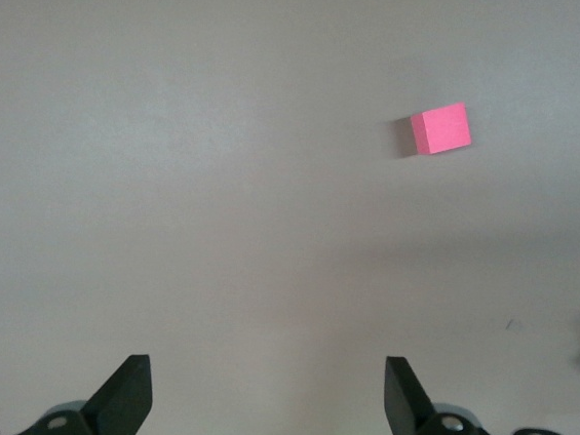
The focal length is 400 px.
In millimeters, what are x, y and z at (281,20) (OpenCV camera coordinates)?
(-12, -292, 595)

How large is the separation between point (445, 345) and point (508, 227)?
0.734ft

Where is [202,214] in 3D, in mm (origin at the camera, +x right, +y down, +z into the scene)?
(-141, -4, 645)

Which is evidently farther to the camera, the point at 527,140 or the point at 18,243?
the point at 18,243

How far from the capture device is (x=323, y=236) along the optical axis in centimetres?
64.6

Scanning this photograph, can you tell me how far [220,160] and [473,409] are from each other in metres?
0.615

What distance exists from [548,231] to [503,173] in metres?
0.123

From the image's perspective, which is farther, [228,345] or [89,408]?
[228,345]

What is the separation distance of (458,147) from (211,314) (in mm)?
483

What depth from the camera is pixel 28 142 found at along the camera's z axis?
633mm

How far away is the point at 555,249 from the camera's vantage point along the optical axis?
639mm

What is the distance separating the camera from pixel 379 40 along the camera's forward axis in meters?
0.597

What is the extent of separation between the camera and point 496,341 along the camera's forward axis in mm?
666

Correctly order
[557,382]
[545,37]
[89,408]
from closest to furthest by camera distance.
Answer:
[89,408]
[545,37]
[557,382]

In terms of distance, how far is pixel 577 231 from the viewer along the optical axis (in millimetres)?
633

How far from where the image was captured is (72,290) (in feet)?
2.203

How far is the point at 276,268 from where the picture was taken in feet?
2.152

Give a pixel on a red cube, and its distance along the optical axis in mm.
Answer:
(440, 128), 557 mm
